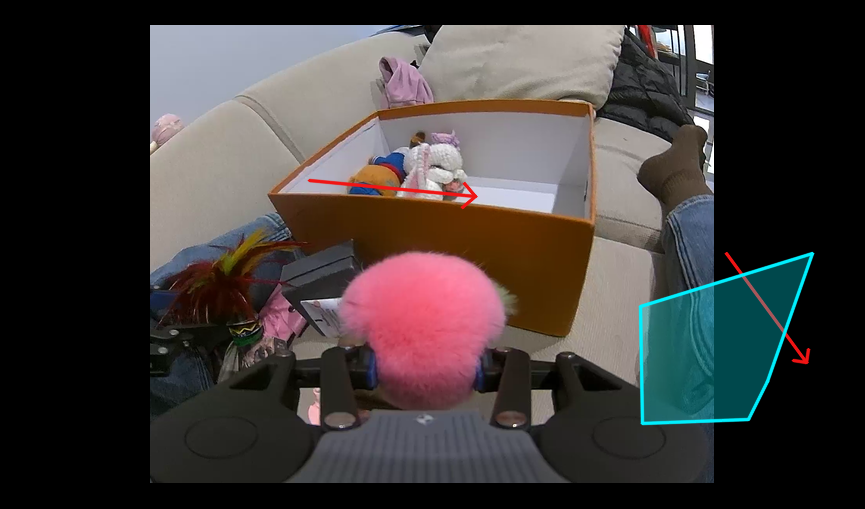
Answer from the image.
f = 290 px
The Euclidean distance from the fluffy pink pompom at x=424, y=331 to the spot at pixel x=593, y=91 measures 0.538 m.
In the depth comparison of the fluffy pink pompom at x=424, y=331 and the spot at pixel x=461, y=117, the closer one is the fluffy pink pompom at x=424, y=331.
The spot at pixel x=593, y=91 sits 0.413 m from the camera.
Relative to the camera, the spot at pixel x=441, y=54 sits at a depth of 0.551 m.
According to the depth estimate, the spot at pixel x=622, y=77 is 0.447 m from the camera.
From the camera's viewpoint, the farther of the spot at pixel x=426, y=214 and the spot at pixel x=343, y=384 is the spot at pixel x=426, y=214.
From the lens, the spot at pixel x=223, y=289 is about 0.226 m away.
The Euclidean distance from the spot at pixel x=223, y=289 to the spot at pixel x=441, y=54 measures 0.625 m.
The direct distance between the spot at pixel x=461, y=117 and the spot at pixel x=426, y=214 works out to 0.221 m.
